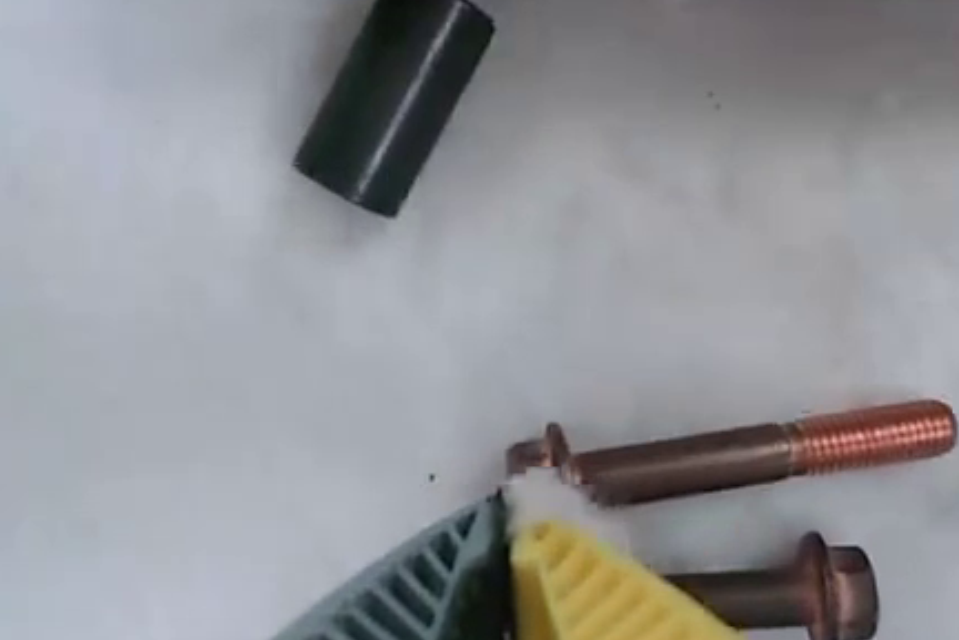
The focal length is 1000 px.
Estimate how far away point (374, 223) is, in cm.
17.3
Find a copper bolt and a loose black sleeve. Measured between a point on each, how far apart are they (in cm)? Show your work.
Copper bolt: pixel (740, 458), depth ≈ 16.9 cm
Loose black sleeve: pixel (396, 85), depth ≈ 15.6 cm
Difference in the image plane ≈ 8.2 cm
Depth difference = 16.9 - 15.6 = 1.3 cm
Distance = sqrt(difference in the image plane^2 + depth difference^2) = sqrt(8.2^2 + 1.3^2) = 8.3 cm
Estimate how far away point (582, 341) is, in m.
0.18
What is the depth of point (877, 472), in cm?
18.3
